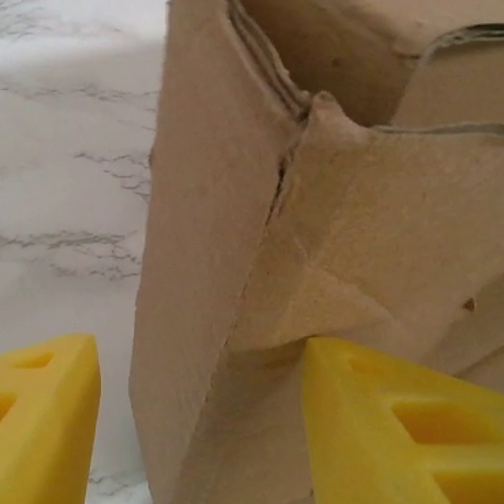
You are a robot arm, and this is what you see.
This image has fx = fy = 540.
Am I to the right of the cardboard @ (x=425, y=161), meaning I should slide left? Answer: nope
